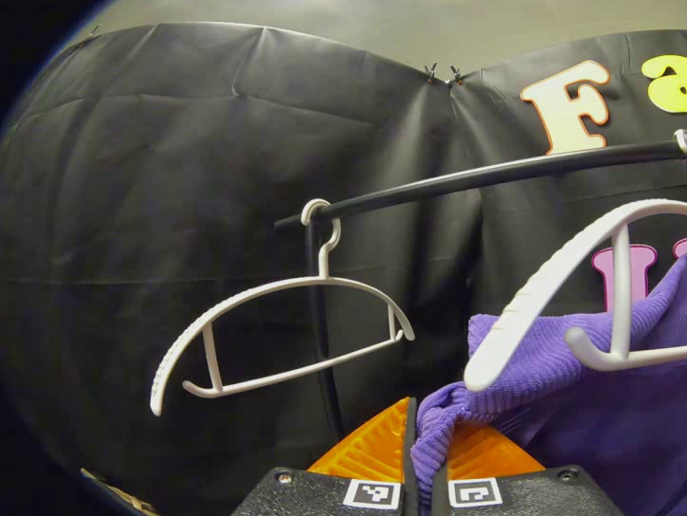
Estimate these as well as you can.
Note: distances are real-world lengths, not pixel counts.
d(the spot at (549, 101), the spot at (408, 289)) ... 69.2 centimeters.
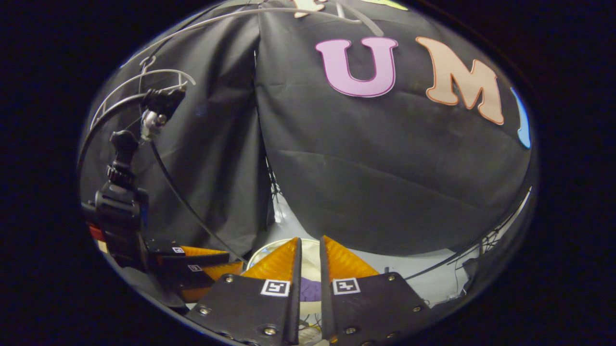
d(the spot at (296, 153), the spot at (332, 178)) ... 21.8 centimeters.
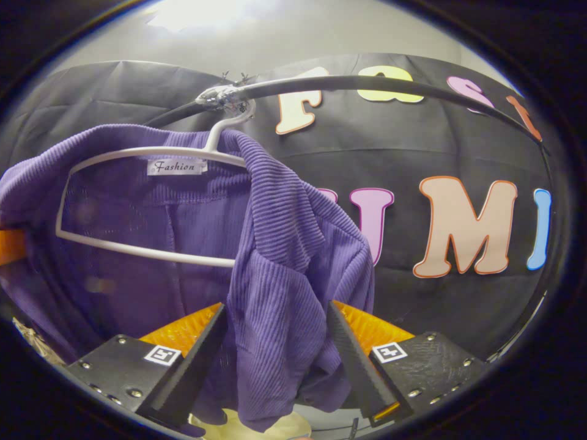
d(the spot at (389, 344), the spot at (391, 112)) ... 68.3 centimeters.
